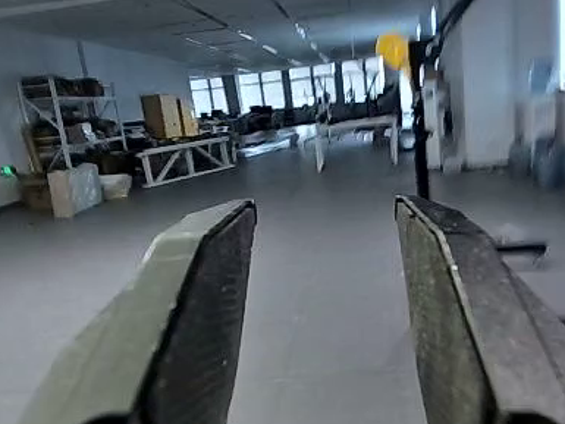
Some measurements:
(1) Is the point at <452, 239> at less than 3 cm from the camera? Yes or no?
Solution: no
(2) How far away from the viewer does the point at <551, 320> sit (centimeters)?
Solution: 5.8
(3) What depth does the camera see the point at <427, 225> at (centimeters)?
Solution: 7.6
(4) How far do you reckon the point at <197, 326> is from the point at <427, 225> (centimeters)?
Solution: 4.1
(5) Let me know the depth of the point at <234, 236>. In centimeters, please.
Solution: 8.2
